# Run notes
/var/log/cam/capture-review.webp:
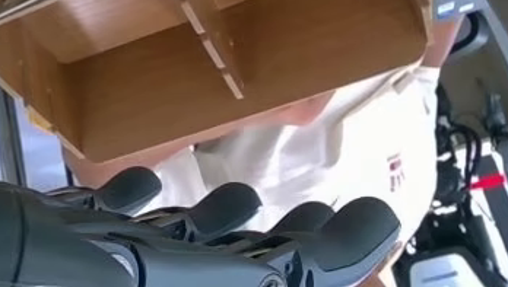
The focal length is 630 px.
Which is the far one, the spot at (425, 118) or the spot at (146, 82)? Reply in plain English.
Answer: I think the spot at (425, 118).
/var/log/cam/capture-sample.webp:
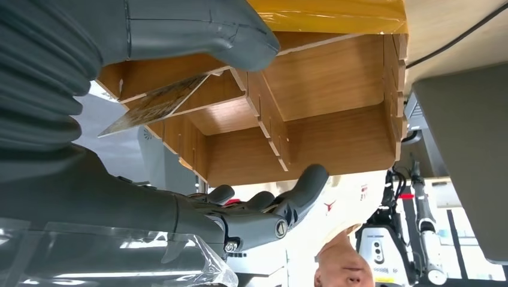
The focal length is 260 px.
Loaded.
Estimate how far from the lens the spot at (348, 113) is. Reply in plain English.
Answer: That's 25 centimetres.
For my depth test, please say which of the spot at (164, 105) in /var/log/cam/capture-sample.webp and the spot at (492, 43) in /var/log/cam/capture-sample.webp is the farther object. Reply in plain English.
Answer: The spot at (492, 43) in /var/log/cam/capture-sample.webp is the farther one.
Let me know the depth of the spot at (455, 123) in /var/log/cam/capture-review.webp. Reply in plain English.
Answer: Roughly 214 centimetres from the viewpoint.
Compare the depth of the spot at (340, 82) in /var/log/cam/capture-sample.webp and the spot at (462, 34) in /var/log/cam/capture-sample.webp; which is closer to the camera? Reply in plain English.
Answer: The spot at (340, 82) in /var/log/cam/capture-sample.webp, I think.
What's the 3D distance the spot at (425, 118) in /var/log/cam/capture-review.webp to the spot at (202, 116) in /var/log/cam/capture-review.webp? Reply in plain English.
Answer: Around 83 centimetres, point to point.
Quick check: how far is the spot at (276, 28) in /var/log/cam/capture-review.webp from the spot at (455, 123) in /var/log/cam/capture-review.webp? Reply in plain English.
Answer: About 193 centimetres.
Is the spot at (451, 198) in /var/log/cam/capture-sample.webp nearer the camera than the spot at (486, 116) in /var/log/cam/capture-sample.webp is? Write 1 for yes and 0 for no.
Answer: 0
